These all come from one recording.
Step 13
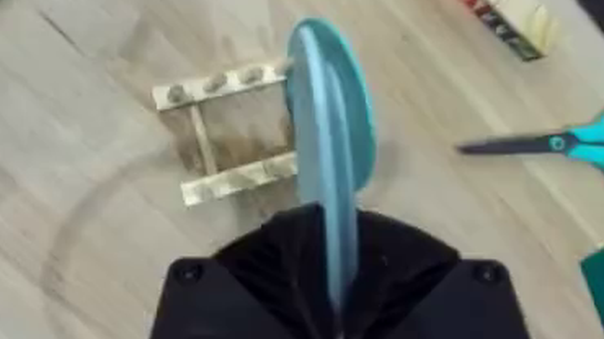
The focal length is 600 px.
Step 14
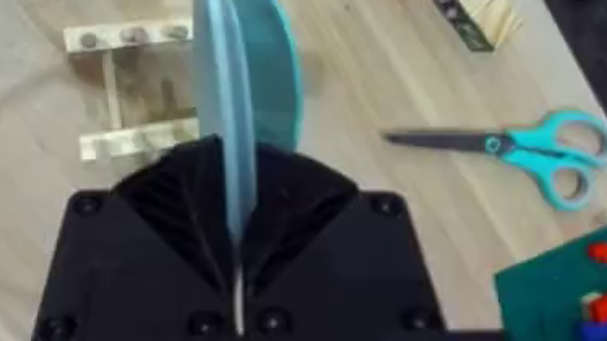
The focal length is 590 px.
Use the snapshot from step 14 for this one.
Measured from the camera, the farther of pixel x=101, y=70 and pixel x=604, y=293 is pixel x=604, y=293.
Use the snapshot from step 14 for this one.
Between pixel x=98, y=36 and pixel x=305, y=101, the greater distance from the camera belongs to pixel x=305, y=101.
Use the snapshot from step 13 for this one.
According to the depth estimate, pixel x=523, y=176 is 495 millimetres from the camera.
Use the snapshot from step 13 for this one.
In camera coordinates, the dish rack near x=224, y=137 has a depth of 436 millimetres.
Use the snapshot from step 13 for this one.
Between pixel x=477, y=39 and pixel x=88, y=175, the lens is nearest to pixel x=88, y=175.
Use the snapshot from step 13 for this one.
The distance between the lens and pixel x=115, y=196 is 419 millimetres.
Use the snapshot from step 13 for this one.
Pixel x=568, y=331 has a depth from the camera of 511 millimetres.
